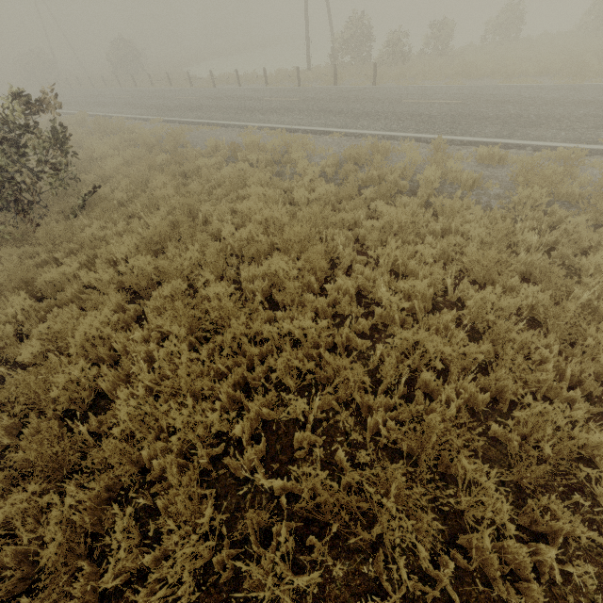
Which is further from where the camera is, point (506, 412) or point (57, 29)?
point (57, 29)

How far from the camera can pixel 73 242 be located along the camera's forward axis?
22.9 feet

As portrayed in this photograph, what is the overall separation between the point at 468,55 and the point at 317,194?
1916cm

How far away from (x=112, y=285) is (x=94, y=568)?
162 inches

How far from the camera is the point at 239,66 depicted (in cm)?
3494

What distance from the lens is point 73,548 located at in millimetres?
2750

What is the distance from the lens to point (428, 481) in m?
3.03

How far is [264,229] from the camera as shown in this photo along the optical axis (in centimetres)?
625

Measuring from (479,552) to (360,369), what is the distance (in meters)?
1.78

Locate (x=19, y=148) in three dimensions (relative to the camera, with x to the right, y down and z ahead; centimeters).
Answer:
(-670, -363, 716)

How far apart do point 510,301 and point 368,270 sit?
1990 millimetres

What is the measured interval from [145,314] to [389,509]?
472cm

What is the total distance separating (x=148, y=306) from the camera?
5027mm

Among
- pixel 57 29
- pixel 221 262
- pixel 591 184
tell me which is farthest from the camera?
pixel 57 29

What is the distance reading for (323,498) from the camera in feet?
8.11

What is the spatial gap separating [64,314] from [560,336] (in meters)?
7.28

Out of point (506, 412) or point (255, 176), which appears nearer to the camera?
point (506, 412)

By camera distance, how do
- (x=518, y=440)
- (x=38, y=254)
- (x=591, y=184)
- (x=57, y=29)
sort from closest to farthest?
(x=518, y=440) < (x=591, y=184) < (x=38, y=254) < (x=57, y=29)

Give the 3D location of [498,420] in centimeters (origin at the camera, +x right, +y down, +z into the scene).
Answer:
(222, 134, 338)

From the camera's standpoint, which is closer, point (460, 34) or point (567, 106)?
point (567, 106)

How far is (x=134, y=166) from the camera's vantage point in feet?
34.0

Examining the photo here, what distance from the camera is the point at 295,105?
13.8m
